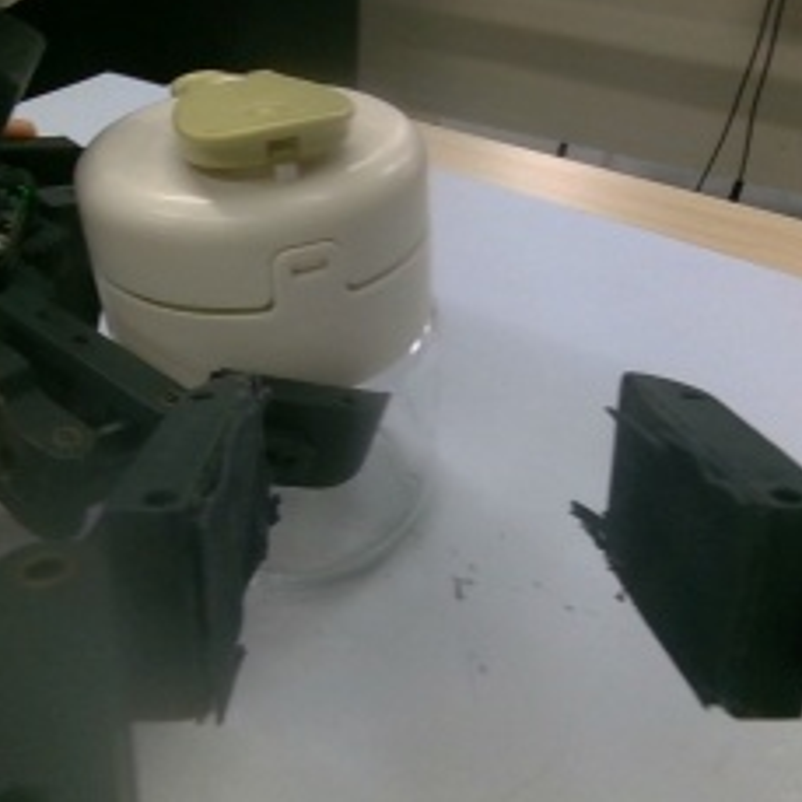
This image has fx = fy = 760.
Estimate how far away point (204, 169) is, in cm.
15.1
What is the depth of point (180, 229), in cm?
14.4
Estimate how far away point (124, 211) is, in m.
0.148
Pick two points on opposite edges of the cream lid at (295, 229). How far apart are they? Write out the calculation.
Actual size ≈ 7.2 cm
Edges: (85, 229), (429, 229)
Apparent size = 429 − 85 = 344 px
